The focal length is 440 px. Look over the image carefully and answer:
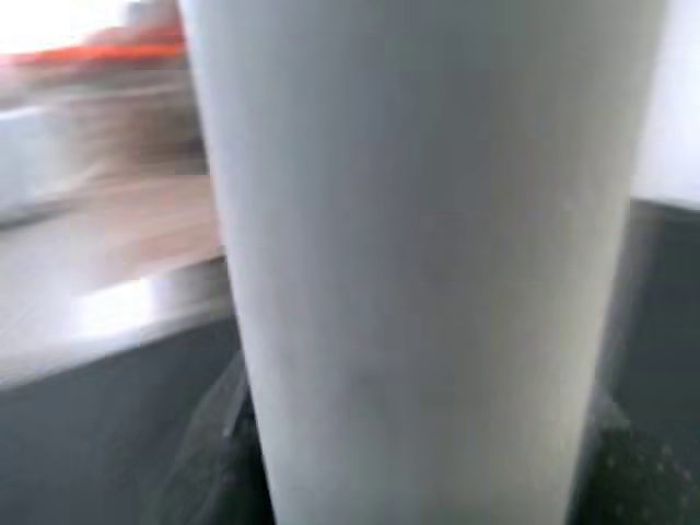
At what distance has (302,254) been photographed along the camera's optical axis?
4.4 cm

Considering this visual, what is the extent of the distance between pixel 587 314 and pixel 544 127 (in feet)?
0.073

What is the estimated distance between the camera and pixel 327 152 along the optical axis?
1.52 inches

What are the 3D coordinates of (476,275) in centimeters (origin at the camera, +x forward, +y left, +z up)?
(4.2, -1.2, -0.1)

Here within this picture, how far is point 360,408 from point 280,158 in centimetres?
2.9

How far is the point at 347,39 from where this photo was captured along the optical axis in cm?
3.4

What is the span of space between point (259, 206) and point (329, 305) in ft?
0.040

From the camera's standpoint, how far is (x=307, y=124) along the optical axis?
3.8 centimetres

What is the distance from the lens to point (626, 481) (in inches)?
2.37

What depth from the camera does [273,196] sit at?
0.140ft

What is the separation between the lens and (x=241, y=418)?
0.064 meters

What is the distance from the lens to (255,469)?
6.0 centimetres

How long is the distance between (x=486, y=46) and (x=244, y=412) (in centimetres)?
5.6

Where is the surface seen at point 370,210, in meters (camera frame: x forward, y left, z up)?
(0.040, -0.002, 0.004)

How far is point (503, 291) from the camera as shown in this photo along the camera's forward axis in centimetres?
4.3

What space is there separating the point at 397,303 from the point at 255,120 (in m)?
0.022

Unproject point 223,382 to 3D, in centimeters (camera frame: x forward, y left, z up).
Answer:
(7.3, 2.1, -2.0)
